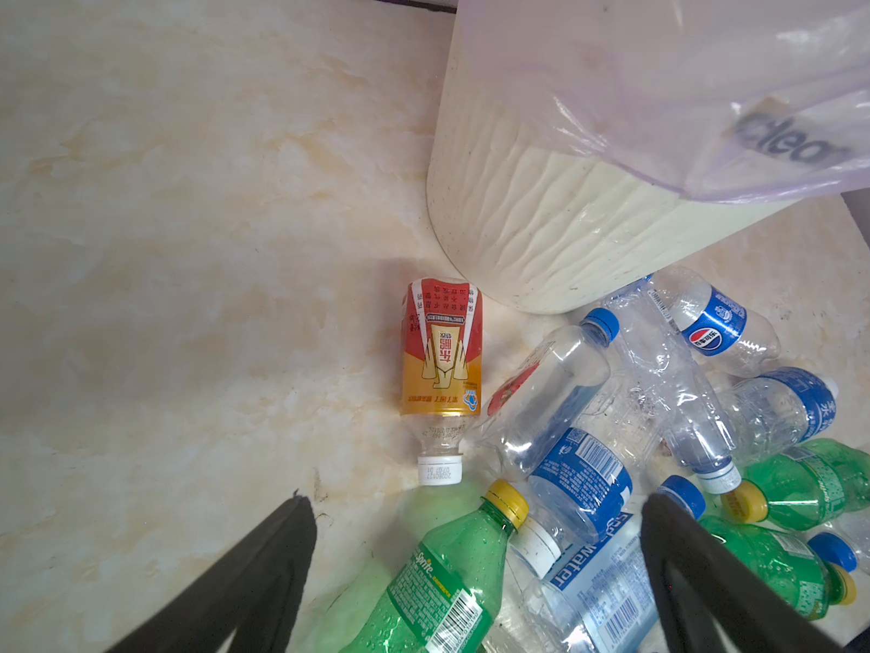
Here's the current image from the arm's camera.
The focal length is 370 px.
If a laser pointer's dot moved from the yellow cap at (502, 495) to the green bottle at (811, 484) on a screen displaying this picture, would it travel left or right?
right
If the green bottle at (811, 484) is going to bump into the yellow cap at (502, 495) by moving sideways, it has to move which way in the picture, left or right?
left
